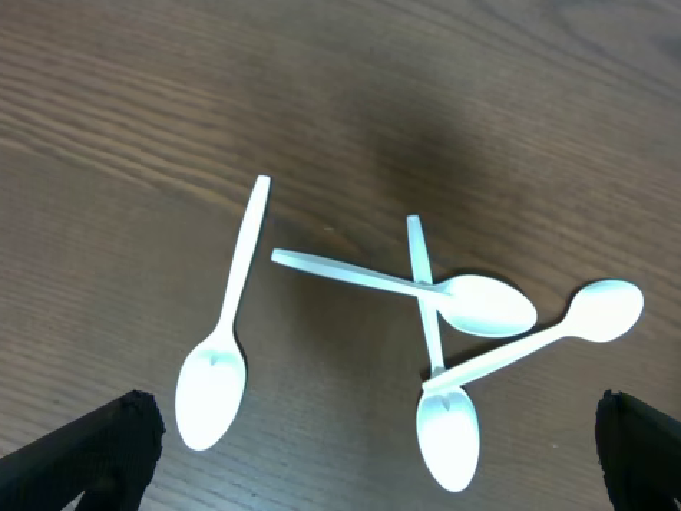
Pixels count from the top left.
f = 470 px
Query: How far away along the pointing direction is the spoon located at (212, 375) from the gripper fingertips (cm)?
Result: 13.6 cm ahead.
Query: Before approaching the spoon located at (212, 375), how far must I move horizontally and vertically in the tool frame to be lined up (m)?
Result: Move 0.091 m left and 0.106 m down.
